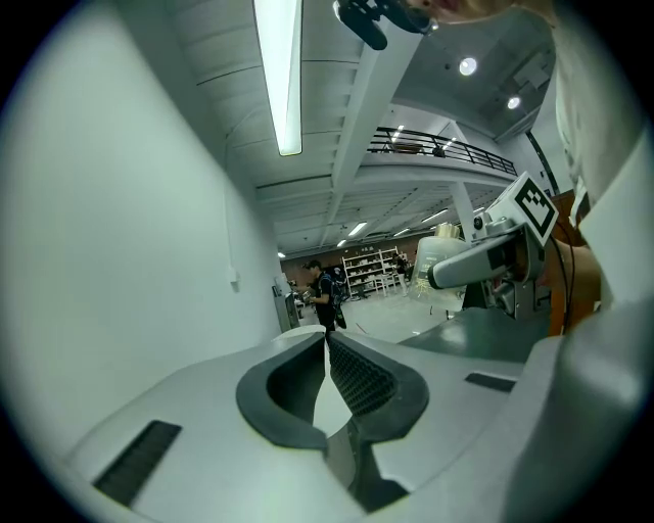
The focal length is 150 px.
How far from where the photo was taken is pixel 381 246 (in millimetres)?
5300

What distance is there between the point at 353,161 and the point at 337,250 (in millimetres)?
3657

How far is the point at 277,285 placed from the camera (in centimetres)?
222.4

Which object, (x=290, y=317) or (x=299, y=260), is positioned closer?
(x=290, y=317)

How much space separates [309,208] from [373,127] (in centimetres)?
228.7

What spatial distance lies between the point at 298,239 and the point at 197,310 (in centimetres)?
396.5

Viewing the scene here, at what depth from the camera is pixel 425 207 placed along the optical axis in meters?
4.455

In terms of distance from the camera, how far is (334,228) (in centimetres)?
433.8

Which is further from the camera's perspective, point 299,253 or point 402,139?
point 299,253

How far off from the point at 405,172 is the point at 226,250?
2.833 meters

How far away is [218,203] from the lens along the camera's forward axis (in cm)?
92.6

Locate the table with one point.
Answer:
(300, 333)

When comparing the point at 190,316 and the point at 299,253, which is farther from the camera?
the point at 299,253

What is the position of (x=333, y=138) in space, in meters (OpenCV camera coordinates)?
(0.073, -1.371, 1.466)

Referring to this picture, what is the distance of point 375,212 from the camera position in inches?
162.61

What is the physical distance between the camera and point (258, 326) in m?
1.234

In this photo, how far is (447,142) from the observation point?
2674 mm

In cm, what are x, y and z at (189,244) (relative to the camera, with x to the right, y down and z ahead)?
(-66.3, -7.5, 59.7)
